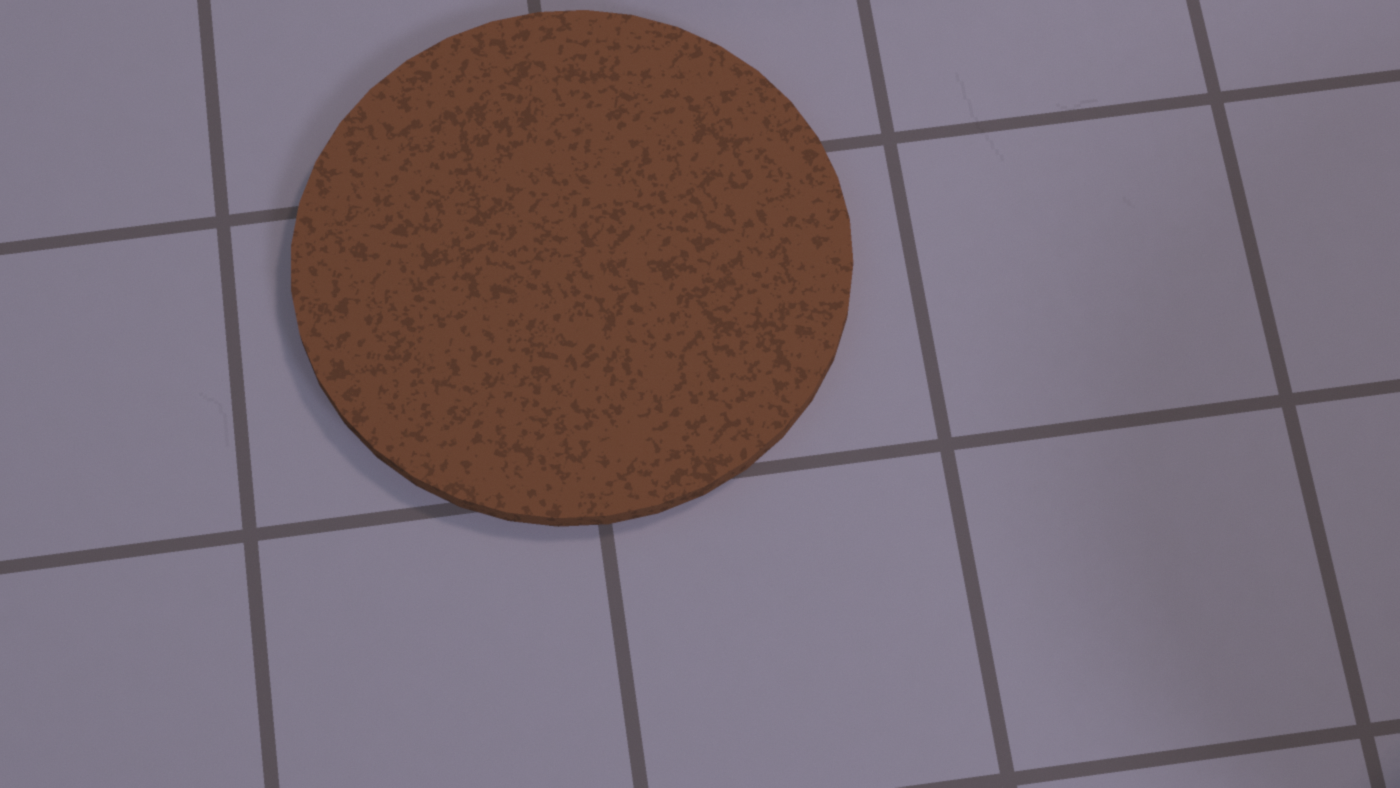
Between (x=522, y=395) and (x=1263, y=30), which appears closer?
(x=522, y=395)

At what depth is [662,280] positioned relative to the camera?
0.505m

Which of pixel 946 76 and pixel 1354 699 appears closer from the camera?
pixel 1354 699

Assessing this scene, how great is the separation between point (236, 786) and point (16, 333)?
9.0 centimetres

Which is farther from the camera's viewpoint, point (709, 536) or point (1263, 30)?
point (1263, 30)

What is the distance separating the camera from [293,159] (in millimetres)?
518

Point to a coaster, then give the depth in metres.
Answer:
(572, 268), 0.505 metres

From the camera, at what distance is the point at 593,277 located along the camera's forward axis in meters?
0.505

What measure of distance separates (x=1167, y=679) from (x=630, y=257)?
0.114m

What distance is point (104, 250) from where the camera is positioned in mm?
511

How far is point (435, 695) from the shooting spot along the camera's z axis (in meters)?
0.480

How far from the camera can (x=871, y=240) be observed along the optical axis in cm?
51.2

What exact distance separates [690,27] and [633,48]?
0.013 metres

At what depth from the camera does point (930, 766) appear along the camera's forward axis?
1.560ft

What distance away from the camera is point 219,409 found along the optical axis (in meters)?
0.500

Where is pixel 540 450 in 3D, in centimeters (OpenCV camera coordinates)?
(-2.6, 0.9, 49.2)

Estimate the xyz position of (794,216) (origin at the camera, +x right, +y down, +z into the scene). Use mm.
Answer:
(16, -30, 509)
